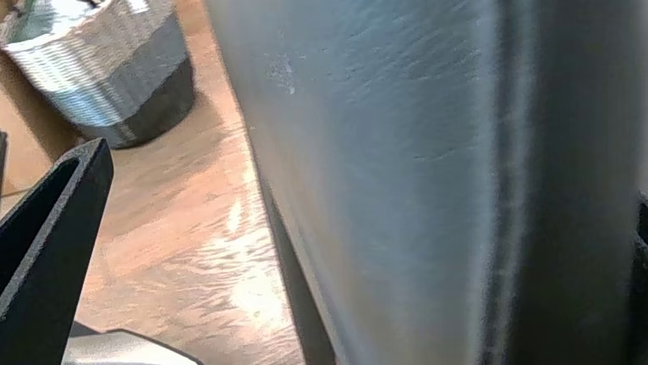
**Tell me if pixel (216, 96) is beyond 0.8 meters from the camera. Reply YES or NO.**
YES.

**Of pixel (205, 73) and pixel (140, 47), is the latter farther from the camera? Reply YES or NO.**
NO.

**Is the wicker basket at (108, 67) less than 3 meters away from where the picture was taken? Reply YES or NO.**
YES.

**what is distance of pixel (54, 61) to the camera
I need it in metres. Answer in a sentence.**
The camera's distance to pixel (54, 61) comes out to 1.15 meters.

